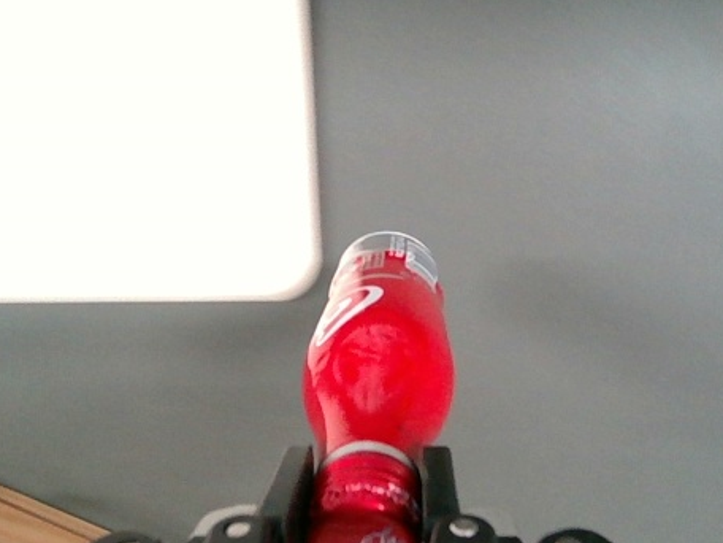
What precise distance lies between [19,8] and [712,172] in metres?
0.519

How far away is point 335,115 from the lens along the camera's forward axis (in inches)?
17.58

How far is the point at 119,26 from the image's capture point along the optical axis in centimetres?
45.5

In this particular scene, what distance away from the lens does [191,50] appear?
451 millimetres

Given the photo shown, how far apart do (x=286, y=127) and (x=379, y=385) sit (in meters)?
0.320

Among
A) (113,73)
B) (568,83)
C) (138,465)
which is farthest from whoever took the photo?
(138,465)

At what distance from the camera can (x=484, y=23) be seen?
1.389 ft

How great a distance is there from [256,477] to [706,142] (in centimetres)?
42.5

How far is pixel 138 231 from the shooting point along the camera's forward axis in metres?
0.478

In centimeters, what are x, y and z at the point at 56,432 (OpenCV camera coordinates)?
(-25.0, 13.3, 51.5)

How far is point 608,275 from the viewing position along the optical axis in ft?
1.438

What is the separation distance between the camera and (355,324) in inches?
7.37

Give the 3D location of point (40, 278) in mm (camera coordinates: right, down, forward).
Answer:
(-252, 6, 494)

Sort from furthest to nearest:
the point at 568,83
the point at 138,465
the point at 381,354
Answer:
1. the point at 138,465
2. the point at 568,83
3. the point at 381,354

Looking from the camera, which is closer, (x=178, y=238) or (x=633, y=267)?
(x=633, y=267)

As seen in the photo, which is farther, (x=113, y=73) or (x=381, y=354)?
(x=113, y=73)

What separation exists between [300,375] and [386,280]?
28.0 cm

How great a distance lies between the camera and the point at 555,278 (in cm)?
44.4

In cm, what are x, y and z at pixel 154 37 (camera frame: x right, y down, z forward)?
(-15.1, -17.1, 45.3)

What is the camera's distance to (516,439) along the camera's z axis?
466 millimetres

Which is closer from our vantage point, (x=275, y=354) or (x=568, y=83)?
(x=568, y=83)

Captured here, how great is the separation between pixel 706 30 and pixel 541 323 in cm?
23.4

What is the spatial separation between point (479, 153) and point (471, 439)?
0.715 feet
